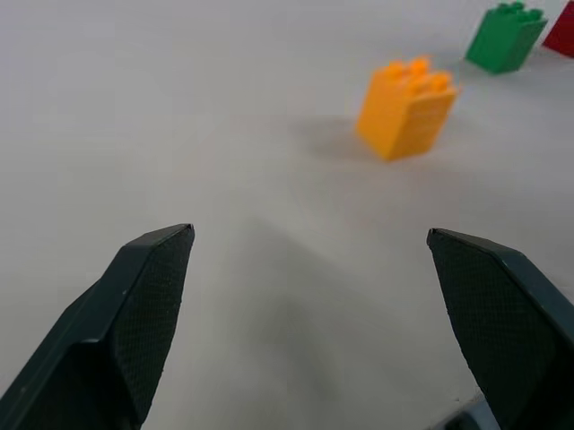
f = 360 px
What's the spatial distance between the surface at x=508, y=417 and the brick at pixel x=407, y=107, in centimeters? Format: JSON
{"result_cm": 14.3}
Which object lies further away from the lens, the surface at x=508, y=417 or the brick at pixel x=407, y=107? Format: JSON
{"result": "brick at pixel x=407, y=107"}
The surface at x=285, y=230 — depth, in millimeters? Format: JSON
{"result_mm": 152}
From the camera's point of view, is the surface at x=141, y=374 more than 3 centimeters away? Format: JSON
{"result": true}
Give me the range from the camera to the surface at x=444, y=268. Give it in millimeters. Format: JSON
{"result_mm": 94}
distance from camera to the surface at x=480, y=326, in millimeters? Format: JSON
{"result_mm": 75}
